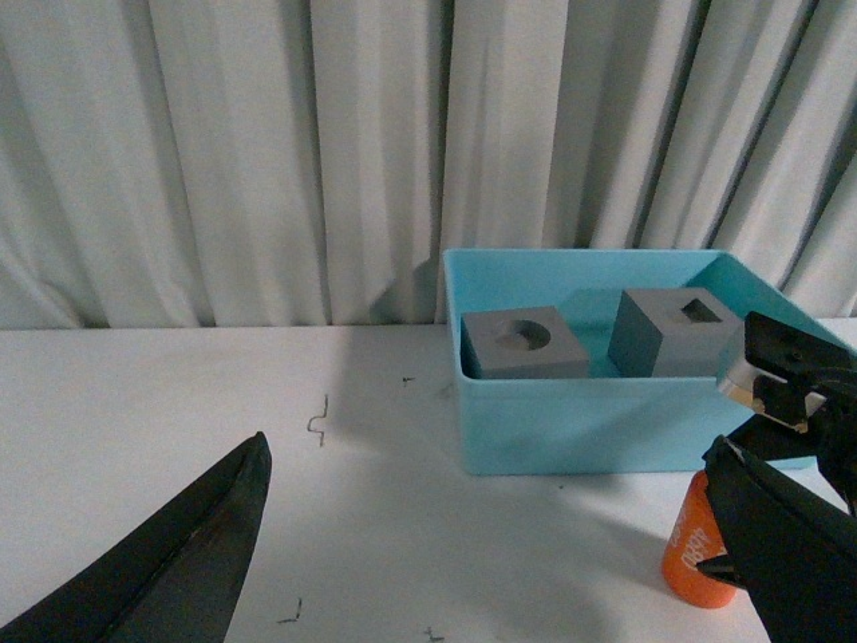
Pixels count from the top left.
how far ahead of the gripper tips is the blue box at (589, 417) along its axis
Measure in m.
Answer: approx. 0.232 m
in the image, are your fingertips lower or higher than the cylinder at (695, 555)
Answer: higher
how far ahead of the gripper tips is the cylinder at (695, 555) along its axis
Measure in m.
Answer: approx. 0.134 m
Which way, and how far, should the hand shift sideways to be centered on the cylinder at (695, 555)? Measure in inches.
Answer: right by 6.1 in
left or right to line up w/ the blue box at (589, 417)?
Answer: right
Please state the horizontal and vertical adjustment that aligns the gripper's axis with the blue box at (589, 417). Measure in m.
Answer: right by 0.111 m, down by 0.184 m
